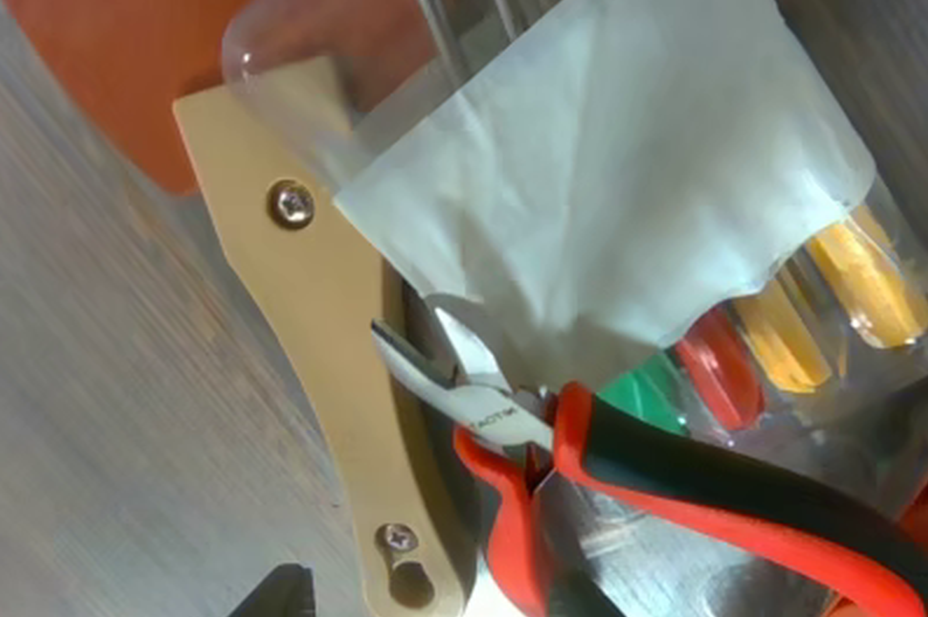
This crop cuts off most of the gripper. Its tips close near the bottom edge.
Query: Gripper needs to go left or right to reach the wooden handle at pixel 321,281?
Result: Left
